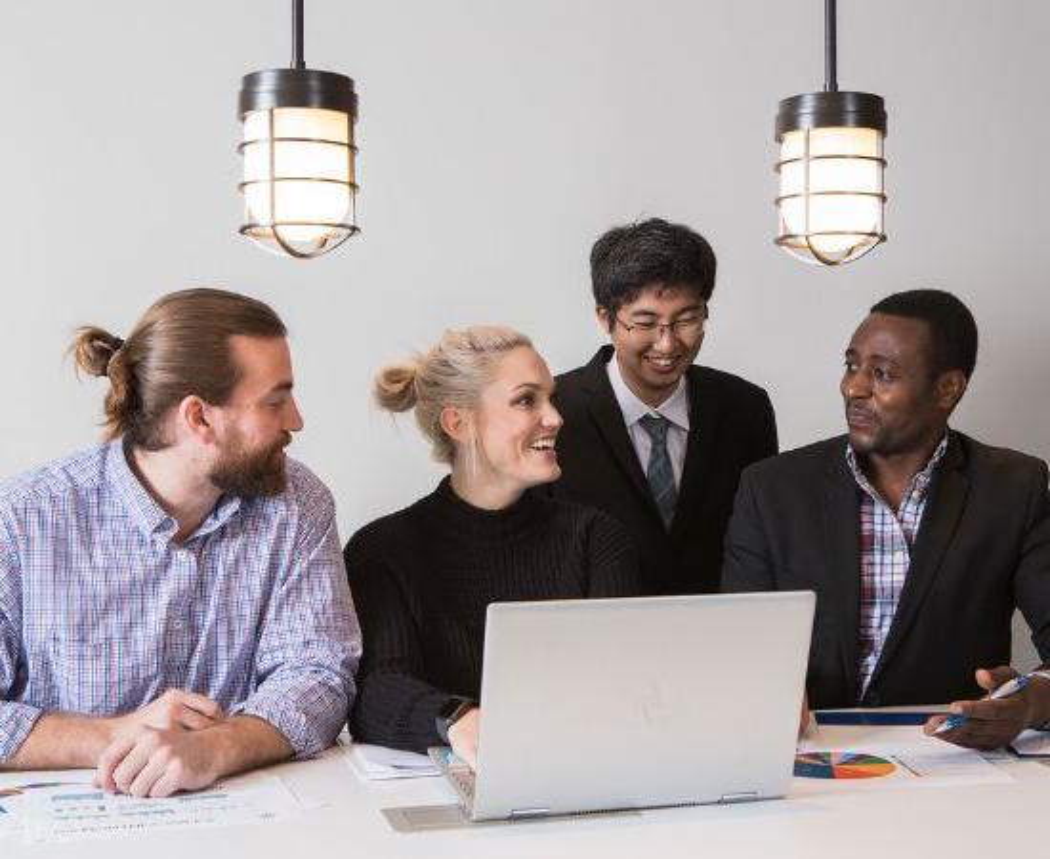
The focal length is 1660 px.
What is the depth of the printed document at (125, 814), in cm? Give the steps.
Edges: (0, 816), (293, 787)
Physical size ≈ 39.0 cm
Size in the image = sqrt((293 - 0)^2 + (816 - 787)^2) = 294 px
Distance from the camera = focal length * physical size / size in the image = 1660 * 39.0 / 294 = 220.2 cm
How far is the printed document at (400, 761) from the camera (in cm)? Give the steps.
Edges: (350, 759), (440, 771)
Physical size ≈ 13.5 cm
Size in the image = sqrt((440 - 350)^2 + (771 - 759)^2) = 91 px
Distance from the camera = focal length * physical size / size in the image = 1660 * 13.5 / 91 = 246.3 cm
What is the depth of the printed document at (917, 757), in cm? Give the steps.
Edges: (794, 777), (1013, 762)
Physical size ≈ 33.9 cm
Size in the image = sqrt((1013 - 794)^2 + (777 - 762)^2) = 220 px
Distance from the camera = focal length * physical size / size in the image = 1660 * 33.9 / 220 = 255.8 cm
